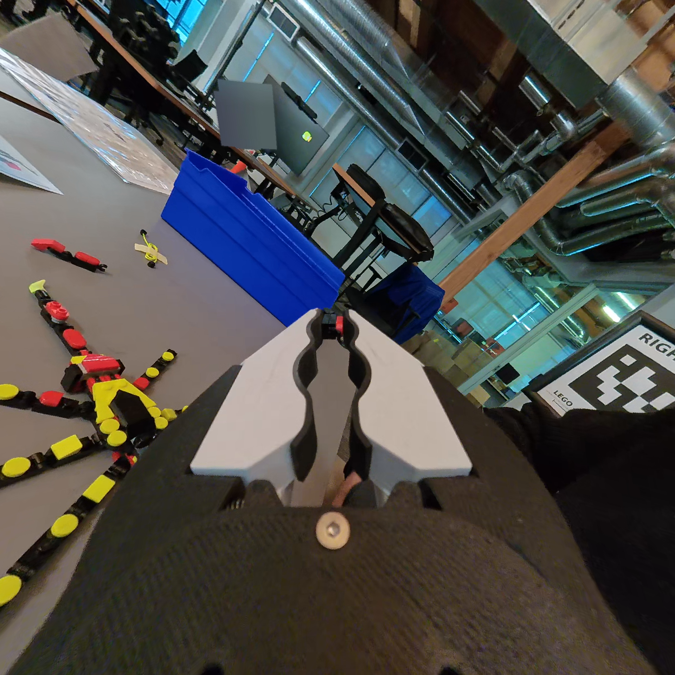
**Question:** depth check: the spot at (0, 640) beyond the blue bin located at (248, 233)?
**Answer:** Nope.

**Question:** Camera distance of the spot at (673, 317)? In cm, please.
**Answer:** 224.5 centimeters.

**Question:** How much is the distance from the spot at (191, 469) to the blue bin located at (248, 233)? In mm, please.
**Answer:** 397 millimeters.

